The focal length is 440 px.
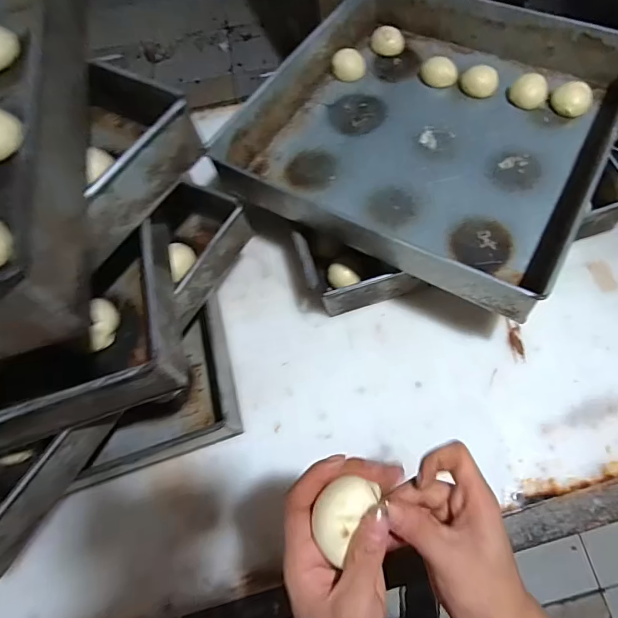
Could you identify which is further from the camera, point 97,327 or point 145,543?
point 145,543

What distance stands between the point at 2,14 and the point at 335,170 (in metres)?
0.37

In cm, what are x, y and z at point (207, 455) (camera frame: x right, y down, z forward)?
(-10.5, 15.8, 51.8)

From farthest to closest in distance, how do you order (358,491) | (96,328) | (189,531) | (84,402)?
(189,531) → (96,328) → (84,402) → (358,491)

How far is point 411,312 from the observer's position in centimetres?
54.6

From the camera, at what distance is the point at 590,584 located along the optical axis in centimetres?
109.2

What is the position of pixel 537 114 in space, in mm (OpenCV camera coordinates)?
(315, -268, 556)

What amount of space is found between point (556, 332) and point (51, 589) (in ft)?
1.96

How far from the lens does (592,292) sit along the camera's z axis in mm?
505

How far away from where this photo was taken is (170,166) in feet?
1.32

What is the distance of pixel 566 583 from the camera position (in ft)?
3.64

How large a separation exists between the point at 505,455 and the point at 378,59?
58.0 centimetres

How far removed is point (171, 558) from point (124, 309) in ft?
0.83

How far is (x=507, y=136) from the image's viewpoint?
1.802ft

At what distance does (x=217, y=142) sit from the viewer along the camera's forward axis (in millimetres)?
532

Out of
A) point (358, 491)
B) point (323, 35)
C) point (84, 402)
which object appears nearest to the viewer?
point (358, 491)

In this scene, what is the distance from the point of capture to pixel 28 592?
1.636 feet

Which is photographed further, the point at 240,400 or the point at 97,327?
the point at 240,400

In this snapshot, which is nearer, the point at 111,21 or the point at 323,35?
the point at 323,35

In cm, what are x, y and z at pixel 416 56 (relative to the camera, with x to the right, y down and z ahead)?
(16.7, -38.7, 64.1)

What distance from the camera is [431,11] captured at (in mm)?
620

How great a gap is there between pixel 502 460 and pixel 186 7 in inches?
107.37

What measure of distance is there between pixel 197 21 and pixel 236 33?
301mm
